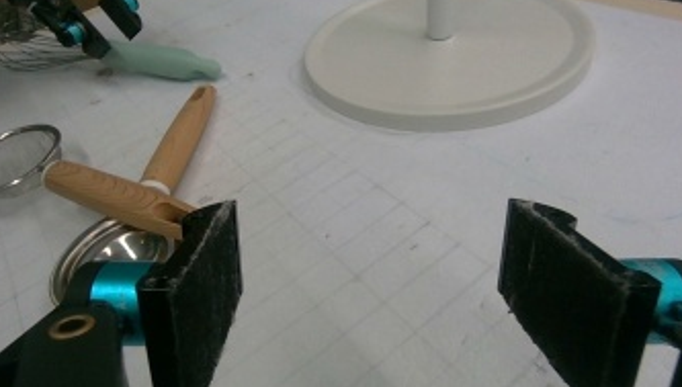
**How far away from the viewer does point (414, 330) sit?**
roughly 18.5 centimeters

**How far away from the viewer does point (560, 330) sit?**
roughly 8.3 centimeters

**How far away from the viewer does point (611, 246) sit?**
roughly 20.2 centimeters

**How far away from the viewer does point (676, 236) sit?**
roughly 20.1 centimeters

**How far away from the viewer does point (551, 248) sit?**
roughly 8.5 centimeters

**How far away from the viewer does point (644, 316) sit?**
roughly 6.7 centimeters

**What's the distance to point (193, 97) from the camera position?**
roughly 33.0 centimeters

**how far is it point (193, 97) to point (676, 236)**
roughly 30.3 centimeters

